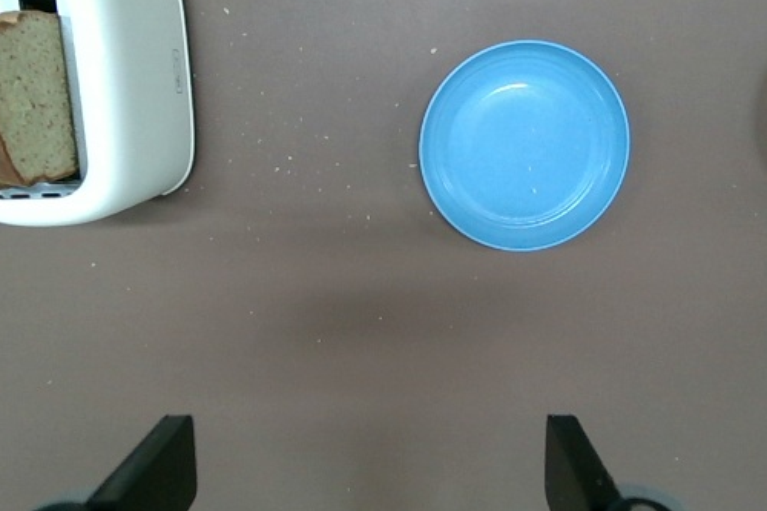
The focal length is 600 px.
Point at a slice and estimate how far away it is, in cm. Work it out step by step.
Position in the image: (14, 92)
Endpoints: (3, 15), (27, 185)
Apparent size = √((27 - 3)² + (185 - 15)²) = 172 px
Physical size ≈ 10.3 cm
Distance = focal length × physical size / apparent size = 600 × 10.3 / 172 = 35.9 cm
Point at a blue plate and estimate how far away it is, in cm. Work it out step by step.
Position in the image: (525, 131)
Endpoints: (419, 145), (628, 145)
Apparent size = 628 - 419 = 209 px
Physical size ≈ 19.7 cm
Distance = focal length × physical size / apparent size = 600 × 19.7 / 209 = 56.6 cm
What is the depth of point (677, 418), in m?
0.641
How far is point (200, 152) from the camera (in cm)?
57.6
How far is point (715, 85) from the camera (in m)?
0.570
